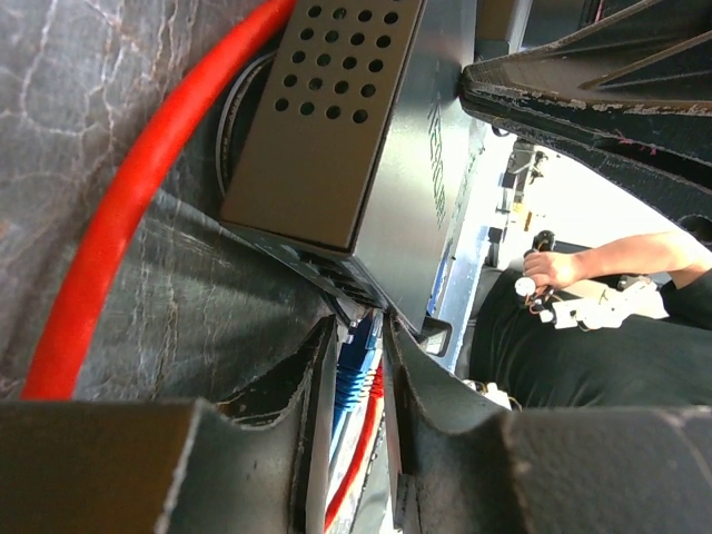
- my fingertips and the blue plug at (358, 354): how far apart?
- 11 mm
